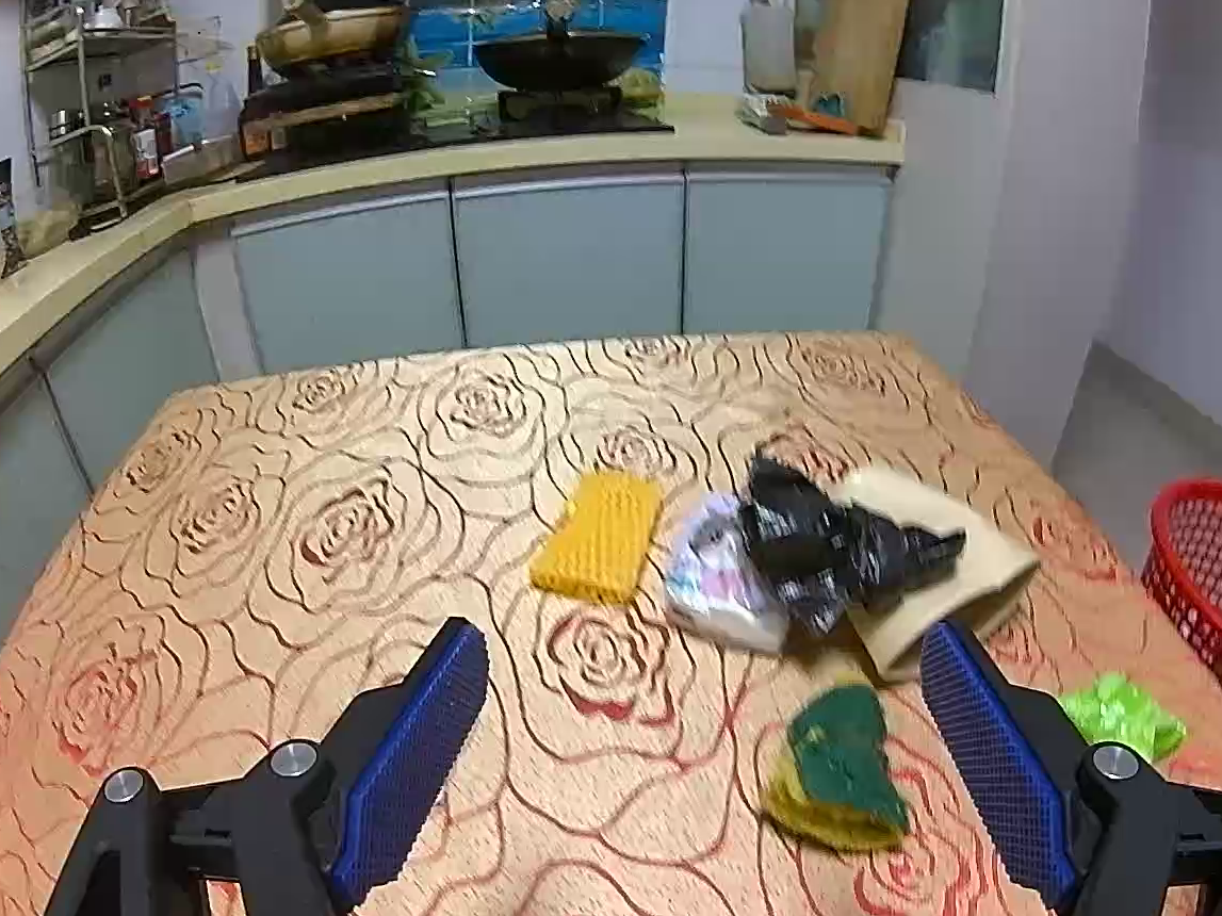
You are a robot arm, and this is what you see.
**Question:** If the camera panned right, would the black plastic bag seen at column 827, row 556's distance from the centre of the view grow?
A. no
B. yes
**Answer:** A

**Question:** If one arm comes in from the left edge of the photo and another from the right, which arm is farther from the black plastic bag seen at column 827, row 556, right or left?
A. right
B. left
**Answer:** B

